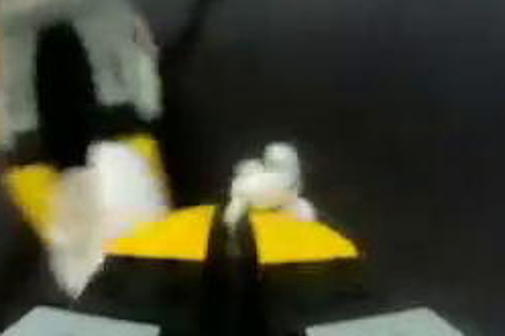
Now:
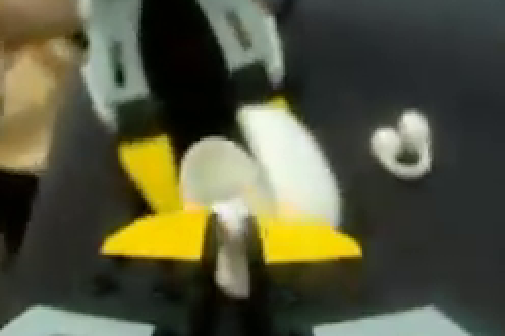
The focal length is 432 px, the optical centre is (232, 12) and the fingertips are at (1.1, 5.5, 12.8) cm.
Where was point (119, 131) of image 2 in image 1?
[16, 160]
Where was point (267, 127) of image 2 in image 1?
[119, 163]
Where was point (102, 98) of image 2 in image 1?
[7, 131]
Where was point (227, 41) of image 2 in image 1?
[104, 79]
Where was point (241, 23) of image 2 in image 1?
[119, 61]
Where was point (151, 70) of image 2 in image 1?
[47, 104]
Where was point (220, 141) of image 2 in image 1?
[88, 174]
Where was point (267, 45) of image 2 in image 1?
[141, 83]
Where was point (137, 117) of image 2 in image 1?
[29, 148]
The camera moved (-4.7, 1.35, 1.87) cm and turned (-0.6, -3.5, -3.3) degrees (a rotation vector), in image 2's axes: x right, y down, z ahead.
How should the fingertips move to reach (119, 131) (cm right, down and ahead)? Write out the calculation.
Same point in image 1: (16, 160)
Lens distortion: too large to triangulate
Depth ≈ 16.9 cm
Right of the camera ≈ -4.7 cm
Down from the camera ≈ 4.9 cm
From the fingertips = (right, down, depth) − fingertips = (-4.7, 4.9, 16.9) − (1.1, 5.5, 12.8) = (-5.8, -0.6, 4.1) cm
If I closed now, would that point be between the fingertips? no
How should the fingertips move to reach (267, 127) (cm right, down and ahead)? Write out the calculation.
Same point in image 1: (119, 163)
Lens distortion: noticeable, but triangulation still works here
Without the rotation = (119, 163) rotated by (0.6, 3.5, 3.3) degrees = (139, 150)
Disparity in x = 139 − 267 = -128 px
Pixels from centre = 139 − 232 = -93 px
Depth = (focal length × move right − pixels from centre × move ahead) / disparity = (432 × (-4.7) − (-93) × 1.87) / (-128) = (-2030.4 − (-173.91)) / (-128) = -1856.49 / (-128) = 14.5 cm
Right of the camera = (x − centre x) × depth / focal length = (267 − 232) × 14.5 / 432 = 1.2 cm
Down from the camera = (y − centre y) × depth / focal length = (127 − 12) × 14.5 / 432 = 3.9 cm
From the fingertips = (right, down, depth) − fingertips = (1.2, 3.9, 14.5) − (1.1, 5.5, 12.8) = (0.1, -1.6, 1.7) cm
If I closed now, would that point be between the fingertips? no
